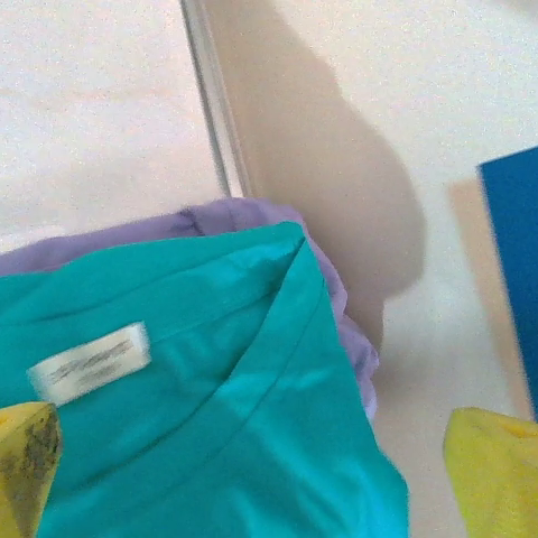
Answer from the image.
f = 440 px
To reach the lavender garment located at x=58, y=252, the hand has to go left.
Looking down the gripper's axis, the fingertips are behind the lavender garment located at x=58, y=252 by one hundred eight millimetres.
